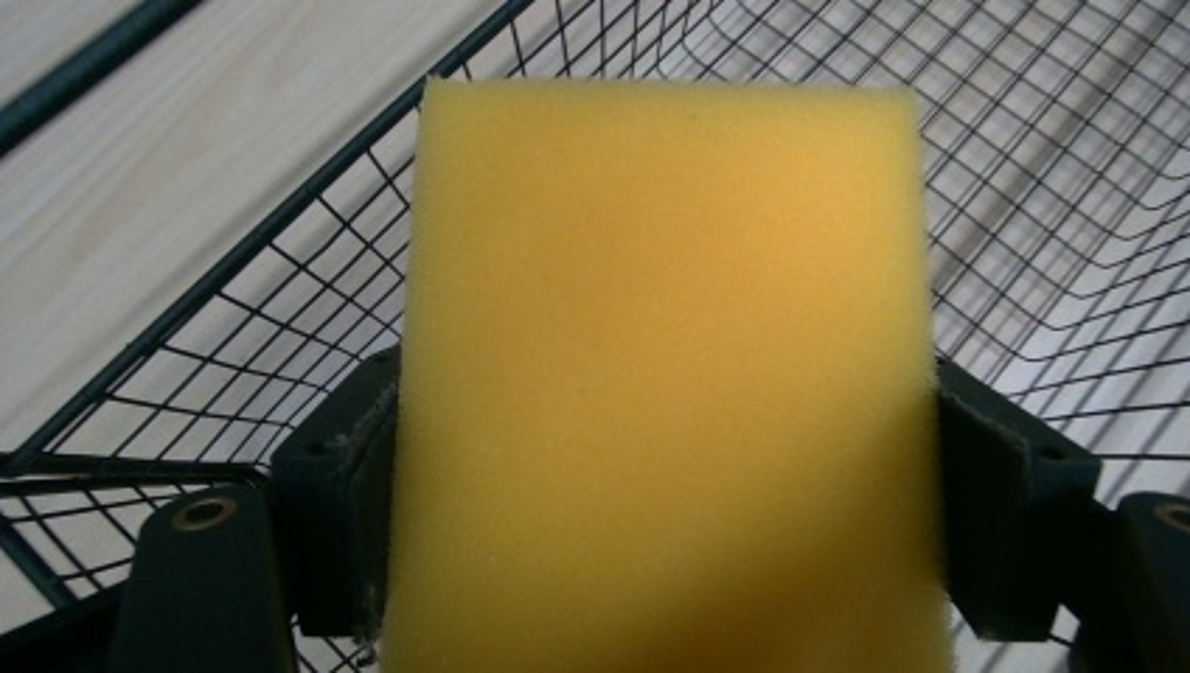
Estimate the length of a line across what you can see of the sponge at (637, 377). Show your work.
True span ≈ 6.6 cm
Opposite edges: (402, 377), (933, 377)
Apparent span = 933 - 402 = 531 px
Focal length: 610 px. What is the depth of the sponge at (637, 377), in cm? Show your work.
Distance from the camera = focal length × true span / apparent span = 610 × 6.6 / 531 = 7.6 cm
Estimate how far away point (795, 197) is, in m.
0.076
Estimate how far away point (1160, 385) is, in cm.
17.8
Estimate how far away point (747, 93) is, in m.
0.076
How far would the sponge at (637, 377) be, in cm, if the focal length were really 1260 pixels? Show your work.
Distance from the camera = focal length × true span / apparent span = 1260 × 6.6 / 531 = 15.7 cm
